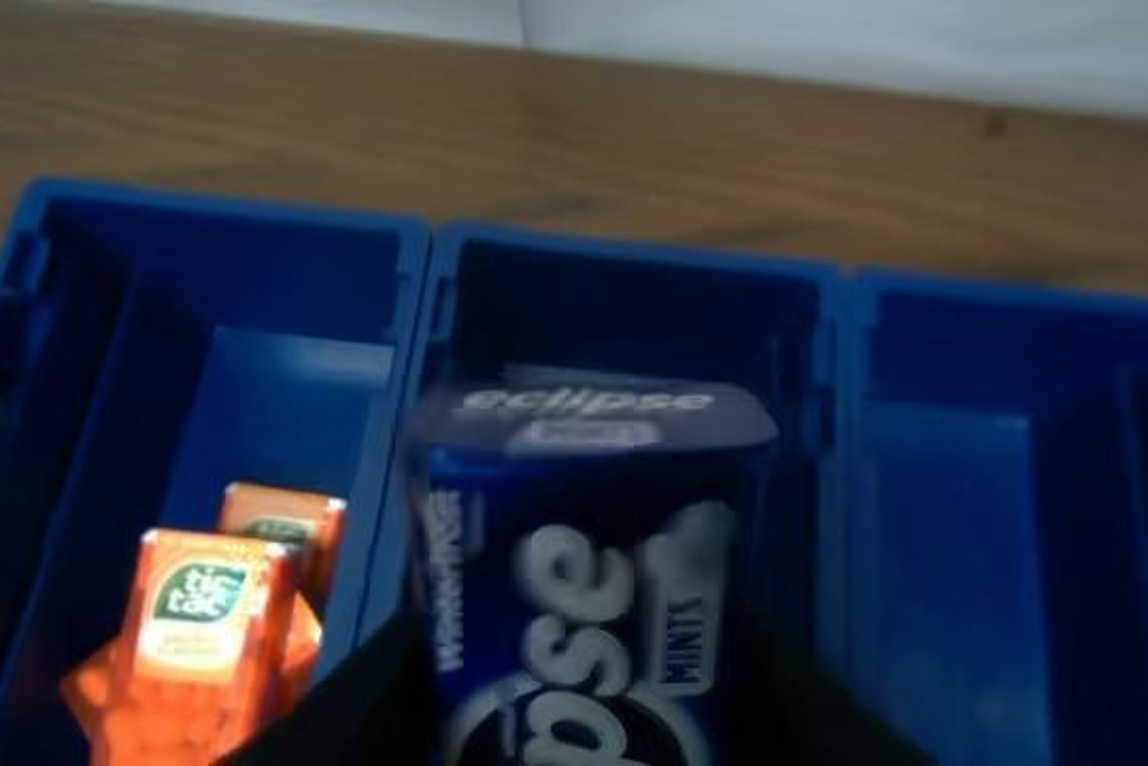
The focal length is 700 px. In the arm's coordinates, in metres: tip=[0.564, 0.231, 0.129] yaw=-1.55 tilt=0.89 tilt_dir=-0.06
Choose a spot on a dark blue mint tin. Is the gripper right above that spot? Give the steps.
Dark blue mint tin: pixel (598, 564)
Spot straight below the gripper: (603, 596)
Offset right in the image ≈ -0.001 m
Offset up in the image ≈ 0.003 m
Image right, in the arm's axes = (cos(yaw), sin(yaw)) = (cos(-1.55), sin(-1.55)) = (0.021, -1.000)
Image up, in the arm's axes = (-sin(yaw), cos(yaw)) = (1.000, 0.021)
Move = offset right · image right + offset up · image up = -0.001 · (0.021, -1.000) + 0.003 · (1.000, 0.021) = (0.003, 0.001) m
Goal = tip + move = (0.564, 0.231) + (0.003, 0.001) = (0.567, 0.232) m
Length of the move = √(0.003² + 0.001²) = 0.003 m
Lined up (within 0.02 m)? 0.003 < 0.02, so yes
